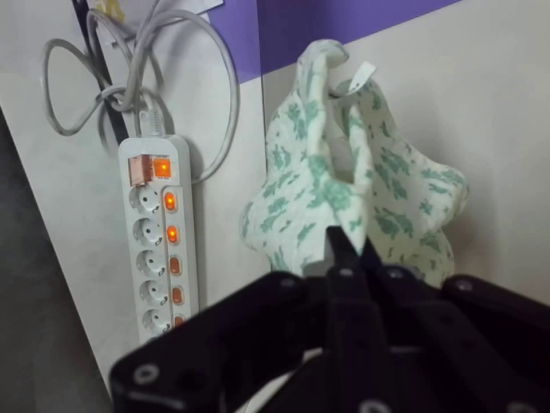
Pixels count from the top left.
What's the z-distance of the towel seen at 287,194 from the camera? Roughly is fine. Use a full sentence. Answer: The distance between the lens and the towel seen at 287,194 is 18 centimeters.
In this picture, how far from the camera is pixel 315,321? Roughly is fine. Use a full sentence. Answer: The depth of pixel 315,321 is 12 centimeters.
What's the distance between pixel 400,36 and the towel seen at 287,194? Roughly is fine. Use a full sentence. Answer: The actual distance between pixel 400,36 and the towel seen at 287,194 is close to 33 centimeters.
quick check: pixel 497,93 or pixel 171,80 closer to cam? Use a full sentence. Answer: Between pixel 497,93 and pixel 171,80, the lens is nearest to pixel 497,93.
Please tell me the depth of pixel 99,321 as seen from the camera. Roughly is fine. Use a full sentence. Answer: The depth of pixel 99,321 is 64 centimeters.
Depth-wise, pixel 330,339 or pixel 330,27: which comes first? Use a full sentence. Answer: In the comparison between pixel 330,339 and pixel 330,27, the closer to the camera is pixel 330,339.
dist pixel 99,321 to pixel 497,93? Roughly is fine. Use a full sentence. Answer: The direct distance between pixel 99,321 and pixel 497,93 works out to 61 centimeters.
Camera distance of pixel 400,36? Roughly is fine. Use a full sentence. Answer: In camera coordinates, pixel 400,36 has a depth of 44 centimeters.
